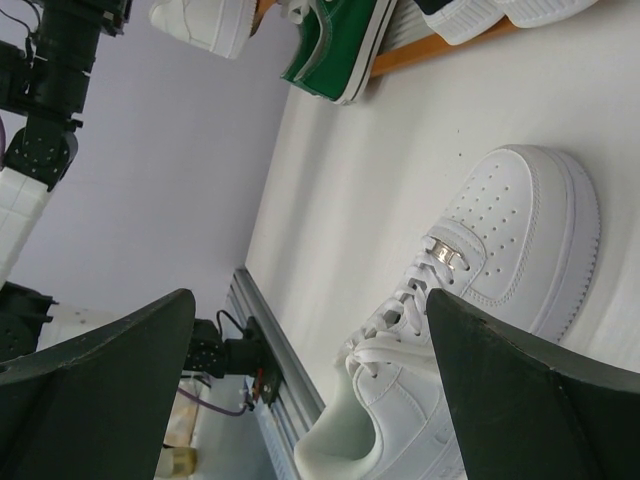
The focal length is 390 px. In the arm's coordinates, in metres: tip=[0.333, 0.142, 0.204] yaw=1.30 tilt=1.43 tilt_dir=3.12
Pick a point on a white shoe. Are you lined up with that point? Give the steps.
White shoe: at (216, 25)
Going straight down, the gripper lands at: (586, 338)
Gap right in the image ≈ -0.203 m
Gap up in the image ≈ 0.371 m
Image right, in the arm's axes = (cos(yaw), sin(yaw)) = (cos(1.30), sin(1.30)) = (0.267, 0.964)
Image up, in the arm's axes = (-sin(yaw), cos(yaw)) = (-0.964, 0.267)
Move = gap right × image right + gap up × image up = -0.203 × (0.267, 0.964) + 0.371 × (-0.964, 0.267) = (-0.412, -0.097) m
Target = tip + move = (0.333, 0.142) + (-0.412, -0.097) = (-0.079, 0.045) m
Length of the move = √((-0.412)² + (-0.097)²) = 0.423 m
Lined up (within 0.02 m)? 0.423 ≥ 0.02, so no
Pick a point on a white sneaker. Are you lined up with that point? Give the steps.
White sneaker: at (512, 247)
Going straight down, the gripper lands at: (586, 338)
Gap right in the image ≈ -0.003 m
Gap up in the image ≈ 0.050 m
Image right, in the arm's axes = (cos(yaw), sin(yaw)) = (cos(1.30), sin(1.30)) = (0.267, 0.964)
Image up, in the arm's axes = (-sin(yaw), cos(yaw)) = (-0.964, 0.267)
Move = gap right × image right + gap up × image up = -0.003 × (0.267, 0.964) + 0.050 × (-0.964, 0.267) = (-0.049, 0.010) m
Target = tip + move = (0.333, 0.142) + (-0.049, 0.010) = (0.284, 0.152) m
Length of the move = √((-0.049)² + 0.010²) = 0.050 m
Lined up (within 0.02 m)? 0.050 ≥ 0.02, so no
